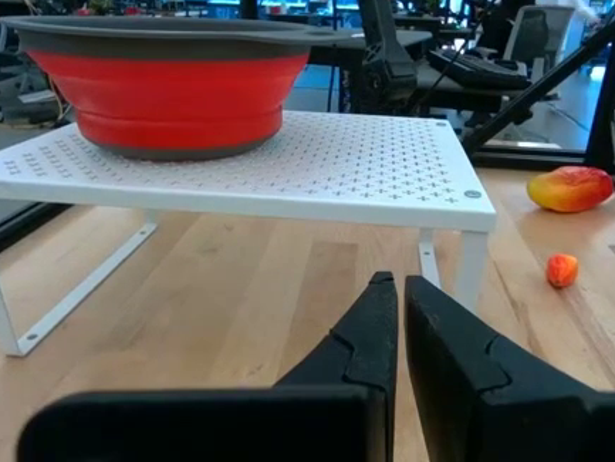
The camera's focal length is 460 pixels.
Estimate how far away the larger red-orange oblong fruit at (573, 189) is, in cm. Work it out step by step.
Actual span: about 11.1 cm
Opposite edges: (527, 189), (612, 189)
Span in pixels = 612 - 527 = 85 px
Depth = focal length * actual span / span in pixels = 460 * 11.1 / 85 = 60.1 cm
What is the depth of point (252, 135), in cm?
30.6
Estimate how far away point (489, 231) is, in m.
0.244
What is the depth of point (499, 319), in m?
0.382
